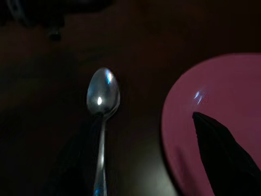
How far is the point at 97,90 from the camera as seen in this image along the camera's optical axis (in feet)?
0.622

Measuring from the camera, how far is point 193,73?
0.198 meters

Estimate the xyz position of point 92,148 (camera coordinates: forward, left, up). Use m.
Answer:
(0.081, 0.019, -0.026)

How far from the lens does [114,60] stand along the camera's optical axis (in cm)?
25.4

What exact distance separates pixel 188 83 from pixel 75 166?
0.529 feet

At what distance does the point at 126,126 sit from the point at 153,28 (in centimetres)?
19.5

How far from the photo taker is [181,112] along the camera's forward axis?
6.89 inches

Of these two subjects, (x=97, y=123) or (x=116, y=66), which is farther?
(x=116, y=66)

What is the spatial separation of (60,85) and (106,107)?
3.49 inches

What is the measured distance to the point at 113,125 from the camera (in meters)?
0.190

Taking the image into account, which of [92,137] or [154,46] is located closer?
[92,137]

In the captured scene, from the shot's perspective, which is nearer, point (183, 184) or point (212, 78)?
point (183, 184)

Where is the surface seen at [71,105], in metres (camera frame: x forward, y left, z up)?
(0.211, 0.074, -0.012)

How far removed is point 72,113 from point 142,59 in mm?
126

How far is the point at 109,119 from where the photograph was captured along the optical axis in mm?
193

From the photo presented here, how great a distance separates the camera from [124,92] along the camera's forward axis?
8.43 inches

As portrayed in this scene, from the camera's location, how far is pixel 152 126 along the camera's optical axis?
0.186 metres
